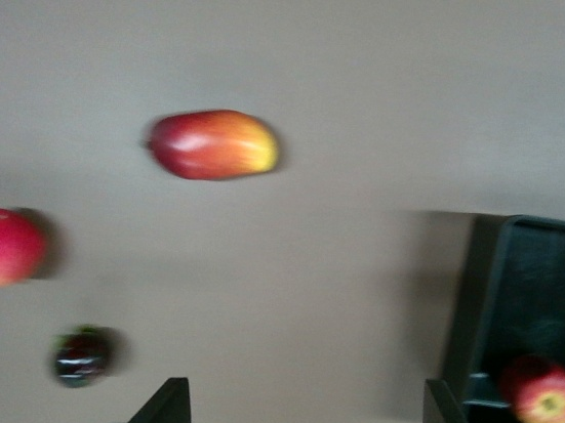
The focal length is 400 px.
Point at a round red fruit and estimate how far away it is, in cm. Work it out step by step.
Location: (18, 246)
Edge pixels: (24, 215), (24, 279)
Apparent size = 279 - 215 = 64 px
Actual size ≈ 6.6 cm
Depth = focal length · actual size / apparent size = 400 · 6.6 / 64 = 41.2 cm
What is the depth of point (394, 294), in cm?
44.8
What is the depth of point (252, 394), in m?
0.47
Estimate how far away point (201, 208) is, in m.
0.43
